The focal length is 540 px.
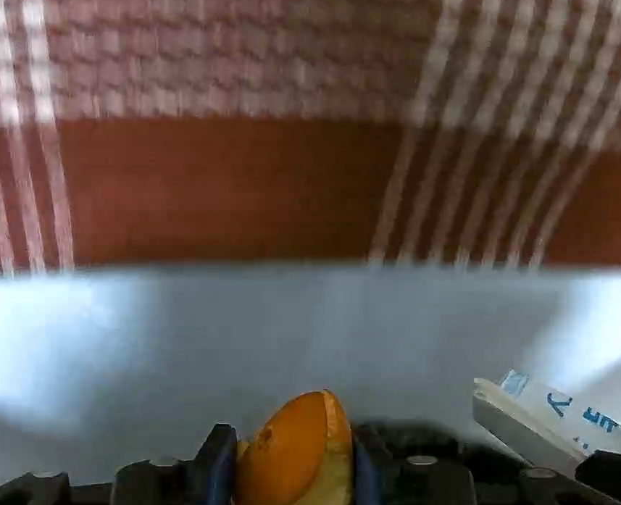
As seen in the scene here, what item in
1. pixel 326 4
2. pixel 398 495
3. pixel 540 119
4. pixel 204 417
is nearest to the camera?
pixel 398 495

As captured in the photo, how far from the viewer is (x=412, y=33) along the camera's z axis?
16.1 centimetres

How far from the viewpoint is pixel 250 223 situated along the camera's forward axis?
0.208 metres

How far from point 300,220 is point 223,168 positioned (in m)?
0.039

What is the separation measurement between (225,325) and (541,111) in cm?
22.8

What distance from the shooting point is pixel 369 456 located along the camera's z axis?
0.108 metres

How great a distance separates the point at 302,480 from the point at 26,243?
0.490 ft

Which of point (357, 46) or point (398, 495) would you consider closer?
point (398, 495)

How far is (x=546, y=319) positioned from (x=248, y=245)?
26.2cm

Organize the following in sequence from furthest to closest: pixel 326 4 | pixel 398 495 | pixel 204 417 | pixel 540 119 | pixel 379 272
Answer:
1. pixel 204 417
2. pixel 379 272
3. pixel 540 119
4. pixel 326 4
5. pixel 398 495

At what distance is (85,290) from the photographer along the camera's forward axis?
296mm

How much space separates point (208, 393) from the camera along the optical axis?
0.391 meters

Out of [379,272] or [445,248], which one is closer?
[445,248]

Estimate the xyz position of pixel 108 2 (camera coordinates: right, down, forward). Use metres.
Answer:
(-0.059, -0.076, 0.141)

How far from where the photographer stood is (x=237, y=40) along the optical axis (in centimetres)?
15.6

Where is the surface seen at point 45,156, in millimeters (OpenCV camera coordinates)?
(-92, -35, 172)

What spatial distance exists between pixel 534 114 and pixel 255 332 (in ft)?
0.733

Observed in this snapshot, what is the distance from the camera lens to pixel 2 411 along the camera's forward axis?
382 millimetres

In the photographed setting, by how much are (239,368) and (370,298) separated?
4.33 inches

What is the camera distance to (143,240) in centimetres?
20.7

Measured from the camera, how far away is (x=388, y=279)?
0.320 m

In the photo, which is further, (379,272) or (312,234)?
(379,272)

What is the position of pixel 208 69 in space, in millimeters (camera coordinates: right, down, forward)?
(-31, -58, 161)
